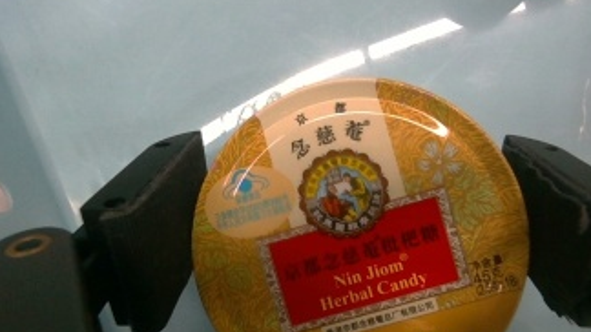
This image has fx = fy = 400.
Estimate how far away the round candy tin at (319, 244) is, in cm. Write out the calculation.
Real size: about 6.3 cm
Edges: (194, 244), (528, 244)
Size in the image = 528 - 194 = 334 px
Distance from the camera = focal length * real size / size in the image = 400 * 6.3 / 334 = 7.5 cm
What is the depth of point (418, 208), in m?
0.07
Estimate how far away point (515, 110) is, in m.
0.10
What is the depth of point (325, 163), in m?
0.07
